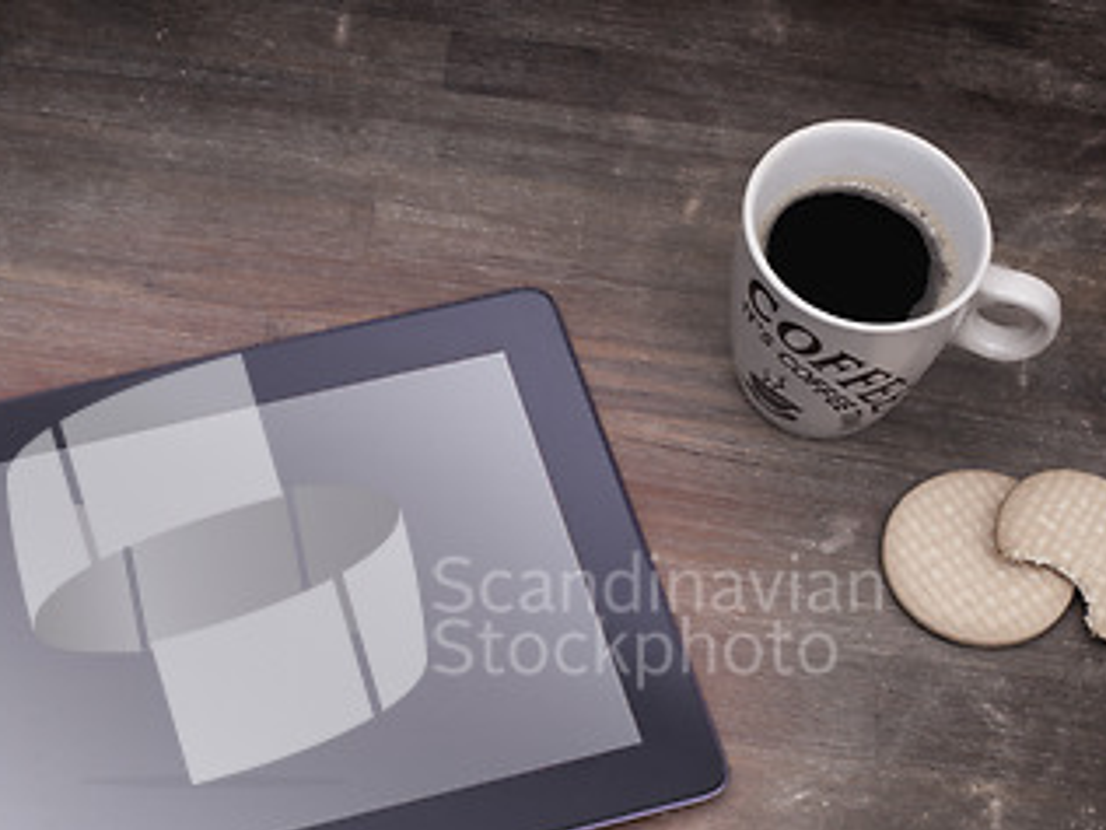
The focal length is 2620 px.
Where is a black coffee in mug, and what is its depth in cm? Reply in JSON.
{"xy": [855, 257], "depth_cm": 77.4}
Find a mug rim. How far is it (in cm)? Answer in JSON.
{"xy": [887, 134], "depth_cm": 77.4}
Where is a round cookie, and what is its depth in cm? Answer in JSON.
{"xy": [967, 565], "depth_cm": 79.9}
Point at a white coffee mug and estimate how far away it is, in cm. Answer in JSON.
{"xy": [852, 351], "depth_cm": 75.7}
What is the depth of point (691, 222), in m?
0.842
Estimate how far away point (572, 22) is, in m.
0.865
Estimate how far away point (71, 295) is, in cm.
83.0
